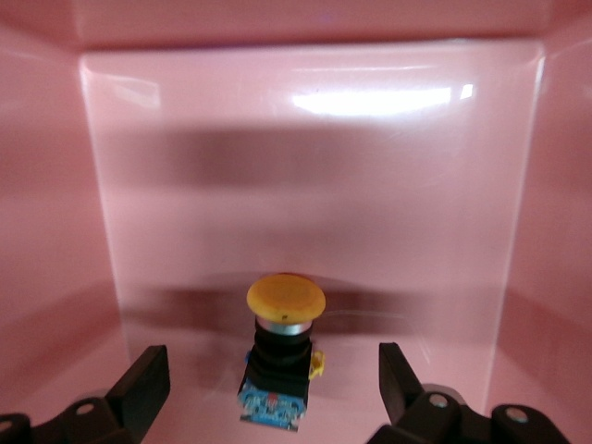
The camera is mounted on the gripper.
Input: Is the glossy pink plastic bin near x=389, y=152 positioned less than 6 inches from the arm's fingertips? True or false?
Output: true
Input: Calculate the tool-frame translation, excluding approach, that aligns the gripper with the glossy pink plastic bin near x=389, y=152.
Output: right by 2.2 inches, up by 3.6 inches
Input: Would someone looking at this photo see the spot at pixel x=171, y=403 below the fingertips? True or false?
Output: true
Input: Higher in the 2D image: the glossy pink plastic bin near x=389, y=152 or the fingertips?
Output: the glossy pink plastic bin near x=389, y=152
